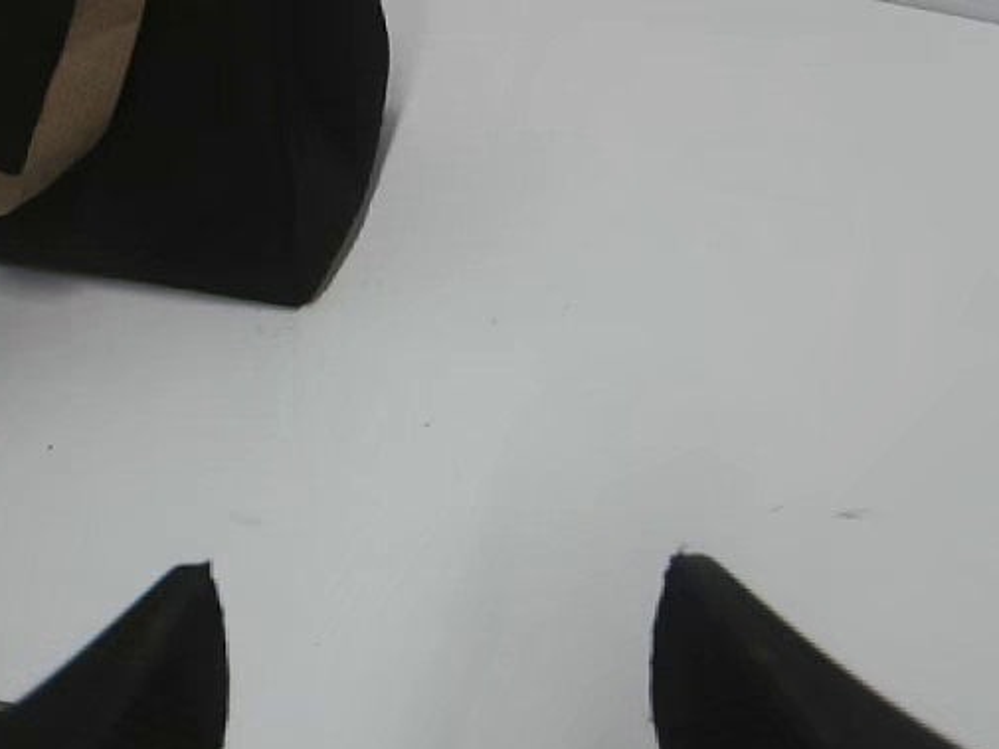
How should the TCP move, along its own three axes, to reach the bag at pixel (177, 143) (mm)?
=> 100 mm to the left, 20 mm up, 300 mm forward.
